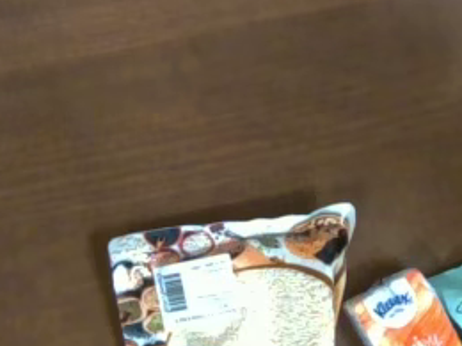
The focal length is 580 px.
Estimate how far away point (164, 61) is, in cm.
39.3
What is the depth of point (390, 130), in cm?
40.0
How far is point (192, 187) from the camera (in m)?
0.380
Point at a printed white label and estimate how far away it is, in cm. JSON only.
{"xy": [199, 300], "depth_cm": 35.6}
